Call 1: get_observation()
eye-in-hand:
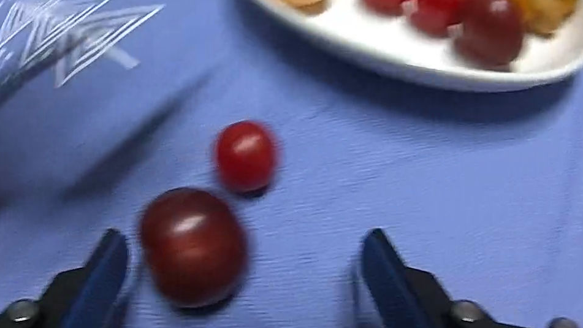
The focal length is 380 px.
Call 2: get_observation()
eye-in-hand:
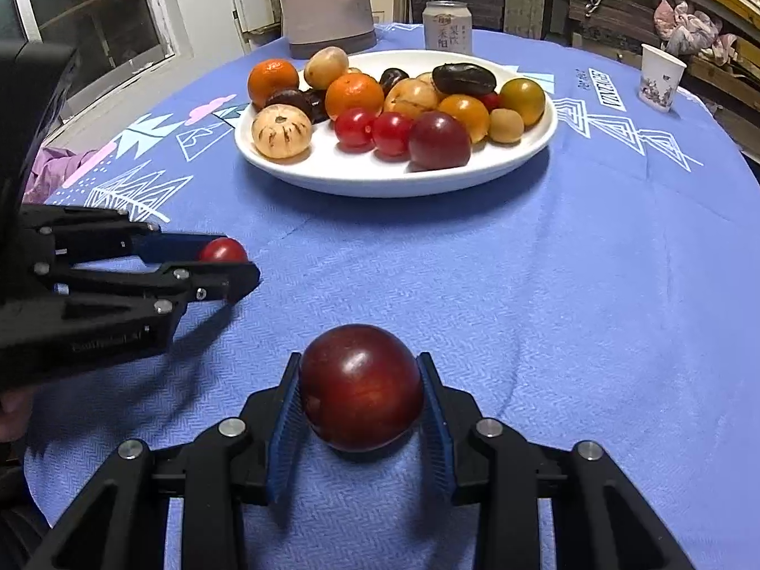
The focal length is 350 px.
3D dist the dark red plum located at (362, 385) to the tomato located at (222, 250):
114mm
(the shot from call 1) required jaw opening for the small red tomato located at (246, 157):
25mm
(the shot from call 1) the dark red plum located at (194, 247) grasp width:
33mm
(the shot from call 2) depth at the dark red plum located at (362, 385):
93mm
